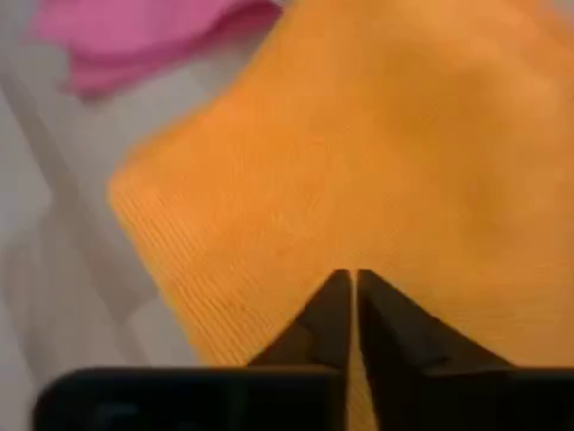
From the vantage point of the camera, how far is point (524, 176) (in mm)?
128

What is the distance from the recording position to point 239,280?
0.127 meters

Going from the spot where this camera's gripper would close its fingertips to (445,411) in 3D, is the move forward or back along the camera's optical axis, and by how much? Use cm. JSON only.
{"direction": "back", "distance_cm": 6.0}

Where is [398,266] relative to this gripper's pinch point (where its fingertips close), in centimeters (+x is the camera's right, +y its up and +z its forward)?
(1.6, 0.2, 1.7)

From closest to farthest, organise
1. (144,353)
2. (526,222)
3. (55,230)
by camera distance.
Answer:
(526,222), (144,353), (55,230)

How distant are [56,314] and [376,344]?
0.169 metres

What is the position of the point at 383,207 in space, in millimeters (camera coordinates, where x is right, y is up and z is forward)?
(34, 3, 133)

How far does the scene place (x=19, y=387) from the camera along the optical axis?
18.6 centimetres

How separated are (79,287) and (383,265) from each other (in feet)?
0.477

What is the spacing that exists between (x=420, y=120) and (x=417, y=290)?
0.063m

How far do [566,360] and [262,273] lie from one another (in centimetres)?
9.6

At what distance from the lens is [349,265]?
0.415 ft

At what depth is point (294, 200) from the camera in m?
0.136

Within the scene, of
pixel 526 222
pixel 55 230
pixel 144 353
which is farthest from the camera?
pixel 55 230

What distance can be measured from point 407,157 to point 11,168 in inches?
8.75

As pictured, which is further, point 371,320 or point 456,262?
point 456,262

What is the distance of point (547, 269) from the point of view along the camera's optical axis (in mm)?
117

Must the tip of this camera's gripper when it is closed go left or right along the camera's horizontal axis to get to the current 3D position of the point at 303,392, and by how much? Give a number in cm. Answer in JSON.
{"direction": "left", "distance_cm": 1.9}

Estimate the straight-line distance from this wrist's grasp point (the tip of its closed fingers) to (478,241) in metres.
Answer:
0.048

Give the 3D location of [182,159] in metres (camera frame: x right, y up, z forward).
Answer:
(-0.038, 0.020, 0.145)

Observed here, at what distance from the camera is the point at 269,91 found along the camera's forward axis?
15.0 centimetres

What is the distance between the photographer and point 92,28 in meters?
0.231

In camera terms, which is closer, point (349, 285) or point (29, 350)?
point (349, 285)

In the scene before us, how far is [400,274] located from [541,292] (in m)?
0.045

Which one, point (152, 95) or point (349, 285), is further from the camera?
point (152, 95)

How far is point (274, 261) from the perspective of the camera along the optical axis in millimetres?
129

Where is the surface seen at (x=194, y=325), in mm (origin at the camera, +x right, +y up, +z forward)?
(-28, -34, 122)
